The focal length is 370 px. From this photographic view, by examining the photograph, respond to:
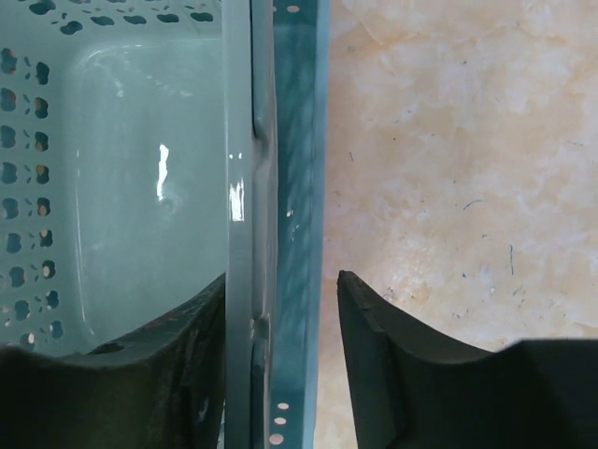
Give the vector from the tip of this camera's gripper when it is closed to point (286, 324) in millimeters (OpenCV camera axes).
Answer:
(-6, 52, 126)

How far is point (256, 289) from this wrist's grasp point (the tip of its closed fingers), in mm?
54

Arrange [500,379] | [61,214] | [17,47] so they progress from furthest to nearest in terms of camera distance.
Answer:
[61,214]
[17,47]
[500,379]

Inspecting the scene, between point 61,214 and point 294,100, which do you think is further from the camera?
point 61,214

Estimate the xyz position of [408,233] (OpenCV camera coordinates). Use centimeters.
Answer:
(8.9, 0.5, 29.6)

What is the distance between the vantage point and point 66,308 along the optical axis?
276 mm

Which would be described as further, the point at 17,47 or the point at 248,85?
the point at 17,47

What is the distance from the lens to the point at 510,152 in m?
0.28

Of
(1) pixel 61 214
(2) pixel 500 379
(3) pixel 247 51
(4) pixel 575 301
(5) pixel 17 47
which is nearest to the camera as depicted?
(2) pixel 500 379

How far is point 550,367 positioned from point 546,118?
0.31m

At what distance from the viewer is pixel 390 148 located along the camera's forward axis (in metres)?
0.29

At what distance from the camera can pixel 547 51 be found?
0.27 m

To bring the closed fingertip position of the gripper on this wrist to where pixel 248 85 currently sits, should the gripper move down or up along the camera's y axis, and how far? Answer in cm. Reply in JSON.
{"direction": "up", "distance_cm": 5.5}

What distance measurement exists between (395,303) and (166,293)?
0.18m

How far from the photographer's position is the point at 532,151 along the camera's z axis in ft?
0.92

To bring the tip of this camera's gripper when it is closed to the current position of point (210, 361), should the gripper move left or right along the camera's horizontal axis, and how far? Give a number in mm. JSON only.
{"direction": "left", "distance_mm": 20}

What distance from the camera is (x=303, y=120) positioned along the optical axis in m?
0.25

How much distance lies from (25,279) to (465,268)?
1.059ft

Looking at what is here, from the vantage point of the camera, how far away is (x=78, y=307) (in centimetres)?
28.6

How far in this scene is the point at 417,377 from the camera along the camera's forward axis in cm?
5.9

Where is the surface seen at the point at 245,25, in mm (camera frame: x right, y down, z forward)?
(-13, -50, 89)

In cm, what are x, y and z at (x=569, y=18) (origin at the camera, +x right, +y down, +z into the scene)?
(20.0, -15.5, 26.9)

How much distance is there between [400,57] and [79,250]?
0.29 meters

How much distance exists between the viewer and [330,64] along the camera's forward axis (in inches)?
11.30

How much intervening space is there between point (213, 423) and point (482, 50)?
0.30 metres

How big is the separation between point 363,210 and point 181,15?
0.610 ft

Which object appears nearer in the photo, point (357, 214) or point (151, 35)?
point (151, 35)
